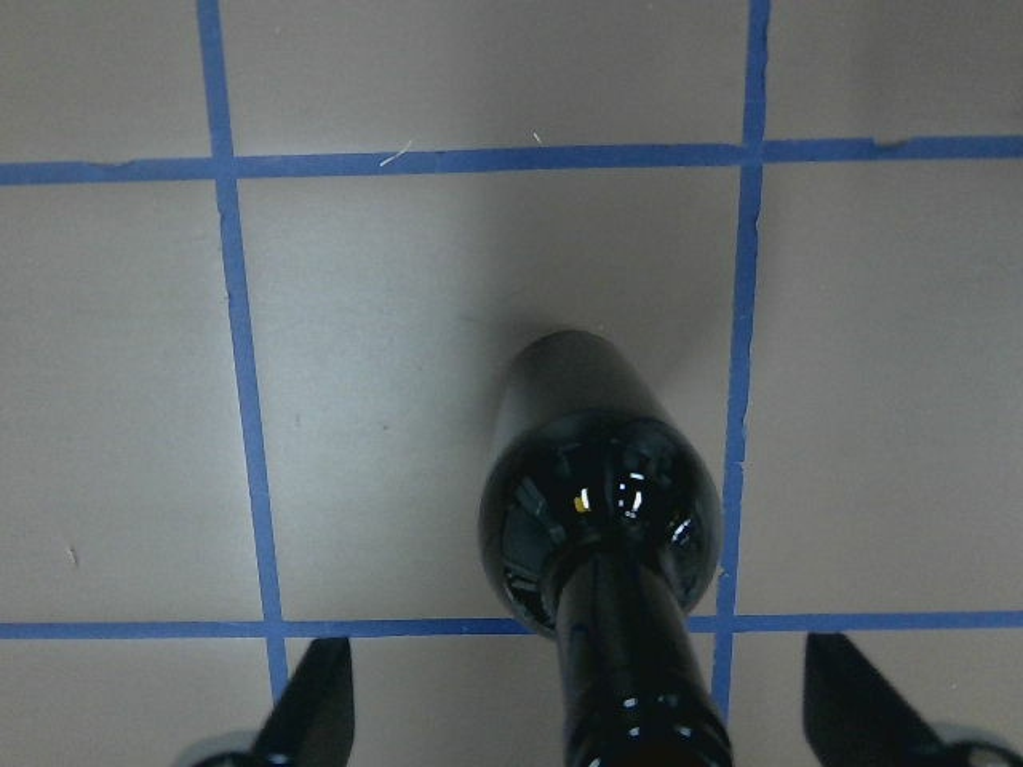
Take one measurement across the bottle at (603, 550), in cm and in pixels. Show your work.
Physical size: about 6.8 cm
Edge pixels: (484, 556), (719, 545)
Size in the image = sqrt((719 - 484)^2 + (556 - 545)^2) = 235 px
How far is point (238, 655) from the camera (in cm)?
40.4
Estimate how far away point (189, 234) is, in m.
0.348
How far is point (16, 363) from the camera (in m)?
0.365
